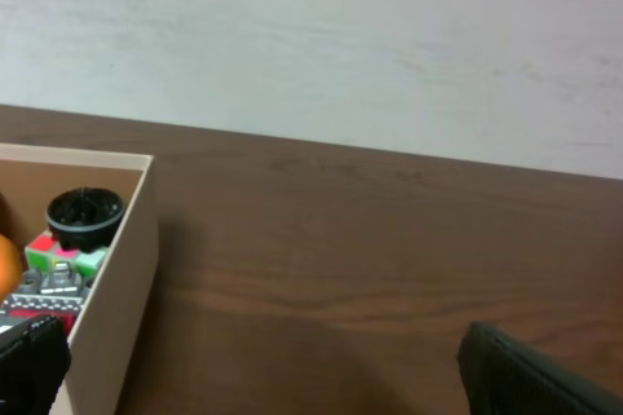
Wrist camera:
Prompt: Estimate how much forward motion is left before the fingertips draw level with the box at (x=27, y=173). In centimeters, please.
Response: 21.9 centimeters

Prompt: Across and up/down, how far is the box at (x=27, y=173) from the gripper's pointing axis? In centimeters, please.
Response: left by 17.4 centimeters, then down by 4.1 centimeters

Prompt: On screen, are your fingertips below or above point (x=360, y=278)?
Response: below

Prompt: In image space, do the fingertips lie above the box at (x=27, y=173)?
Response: no

